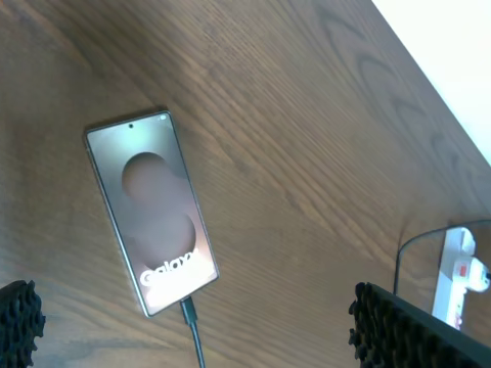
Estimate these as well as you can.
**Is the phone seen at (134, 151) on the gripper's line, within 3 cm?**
no

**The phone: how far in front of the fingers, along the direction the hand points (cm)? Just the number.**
18.6

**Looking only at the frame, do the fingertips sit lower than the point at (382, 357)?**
no

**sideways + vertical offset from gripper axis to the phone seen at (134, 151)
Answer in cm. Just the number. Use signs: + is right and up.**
[-5.5, -2.4]

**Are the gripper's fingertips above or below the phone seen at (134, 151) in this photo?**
below

